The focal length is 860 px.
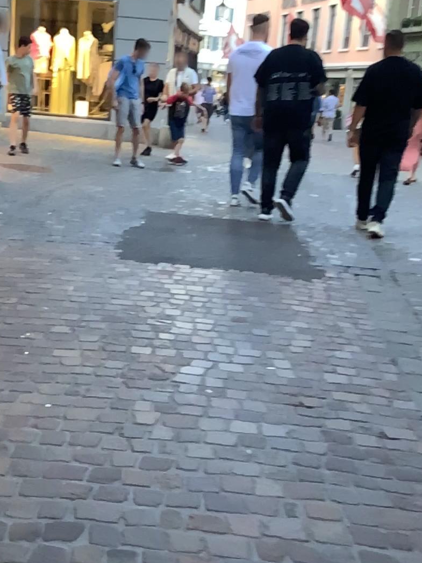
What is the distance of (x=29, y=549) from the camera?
7.07 feet

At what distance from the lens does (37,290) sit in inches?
181

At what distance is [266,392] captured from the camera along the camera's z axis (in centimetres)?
344

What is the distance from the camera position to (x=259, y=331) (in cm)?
424

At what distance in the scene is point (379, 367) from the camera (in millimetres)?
3928

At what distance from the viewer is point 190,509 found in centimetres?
245

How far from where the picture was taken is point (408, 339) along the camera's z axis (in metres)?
4.45

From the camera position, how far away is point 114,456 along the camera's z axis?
2.73 meters

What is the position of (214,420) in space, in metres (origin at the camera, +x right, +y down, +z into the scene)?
(0.01, 0.50, 3.11)

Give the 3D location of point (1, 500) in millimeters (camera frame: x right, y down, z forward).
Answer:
(-592, 620, 2385)

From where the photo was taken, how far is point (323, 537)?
2.38 meters
